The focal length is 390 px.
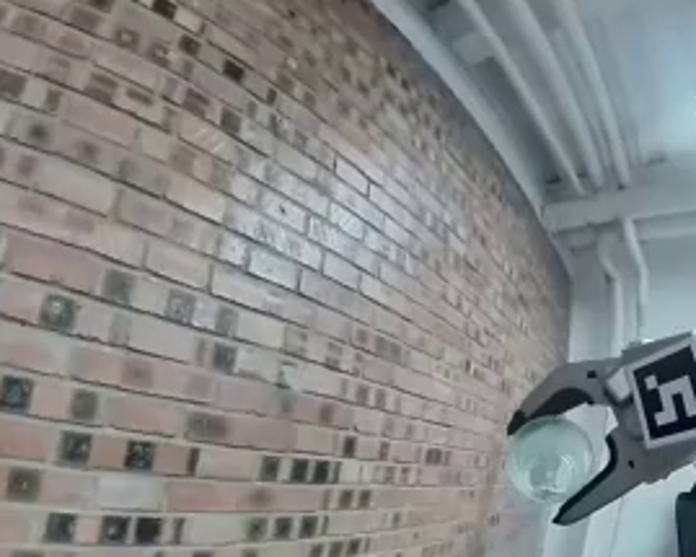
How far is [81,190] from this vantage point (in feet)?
1.522

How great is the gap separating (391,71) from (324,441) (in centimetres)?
107.8

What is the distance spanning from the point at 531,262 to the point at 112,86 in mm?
2017

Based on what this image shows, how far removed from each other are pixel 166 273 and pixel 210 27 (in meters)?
0.516

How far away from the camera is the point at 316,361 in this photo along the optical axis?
30.27 inches

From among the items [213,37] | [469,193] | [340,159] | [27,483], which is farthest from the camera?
[469,193]

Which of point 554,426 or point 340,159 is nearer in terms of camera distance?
point 554,426

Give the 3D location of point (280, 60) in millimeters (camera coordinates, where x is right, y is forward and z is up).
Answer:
(-121, 833, 479)

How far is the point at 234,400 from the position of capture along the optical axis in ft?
1.983

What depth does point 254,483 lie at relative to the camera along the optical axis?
611 millimetres

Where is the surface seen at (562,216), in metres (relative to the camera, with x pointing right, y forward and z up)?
(1.265, 2.374, 0.388)

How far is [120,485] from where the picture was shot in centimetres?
42.8

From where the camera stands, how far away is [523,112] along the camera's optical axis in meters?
2.100

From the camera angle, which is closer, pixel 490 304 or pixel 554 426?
pixel 554 426

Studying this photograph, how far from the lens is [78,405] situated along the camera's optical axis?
1.340 ft

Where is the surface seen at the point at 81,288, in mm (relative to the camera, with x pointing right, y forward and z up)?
(-348, 441, -1)

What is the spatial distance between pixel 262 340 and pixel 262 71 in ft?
1.813

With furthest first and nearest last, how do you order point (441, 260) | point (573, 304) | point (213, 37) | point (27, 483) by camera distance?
point (573, 304), point (441, 260), point (213, 37), point (27, 483)

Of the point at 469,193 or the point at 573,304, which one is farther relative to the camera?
the point at 573,304

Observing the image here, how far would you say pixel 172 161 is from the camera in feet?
1.924

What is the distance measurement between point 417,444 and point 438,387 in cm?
18.5

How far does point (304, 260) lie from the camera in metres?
0.781

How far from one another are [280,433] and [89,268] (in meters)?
0.443
